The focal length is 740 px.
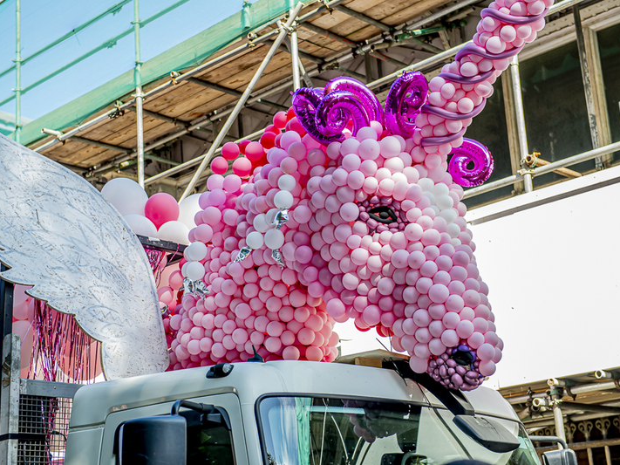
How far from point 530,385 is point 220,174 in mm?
3983

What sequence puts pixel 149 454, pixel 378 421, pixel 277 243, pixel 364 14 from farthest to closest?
pixel 364 14 > pixel 277 243 > pixel 378 421 > pixel 149 454

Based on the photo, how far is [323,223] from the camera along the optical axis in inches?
124

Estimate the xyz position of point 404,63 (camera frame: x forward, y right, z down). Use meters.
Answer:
(9.06, 1.15, -2.06)

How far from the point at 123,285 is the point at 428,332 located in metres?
1.55

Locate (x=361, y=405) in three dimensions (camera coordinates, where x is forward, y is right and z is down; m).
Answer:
(2.59, 0.18, 0.60)

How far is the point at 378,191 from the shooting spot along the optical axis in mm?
3105

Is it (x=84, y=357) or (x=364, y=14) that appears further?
(x=364, y=14)

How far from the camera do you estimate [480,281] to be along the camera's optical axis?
3.08 m

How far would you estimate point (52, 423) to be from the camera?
2.99 metres

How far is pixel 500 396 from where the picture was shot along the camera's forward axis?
3395mm

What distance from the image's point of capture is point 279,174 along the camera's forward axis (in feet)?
10.8

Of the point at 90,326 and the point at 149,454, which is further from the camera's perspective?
the point at 90,326

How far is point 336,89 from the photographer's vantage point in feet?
10.8

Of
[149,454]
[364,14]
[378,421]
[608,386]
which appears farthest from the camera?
[364,14]

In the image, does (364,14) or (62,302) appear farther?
(364,14)

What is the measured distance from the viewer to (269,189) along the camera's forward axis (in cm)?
334

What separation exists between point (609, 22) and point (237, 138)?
16.7 ft

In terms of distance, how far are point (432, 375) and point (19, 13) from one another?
884 cm

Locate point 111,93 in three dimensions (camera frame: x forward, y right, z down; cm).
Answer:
(904, -243, -169)

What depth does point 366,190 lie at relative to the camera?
308cm

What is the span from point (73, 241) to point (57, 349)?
0.61 metres

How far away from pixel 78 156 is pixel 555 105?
21.0 ft
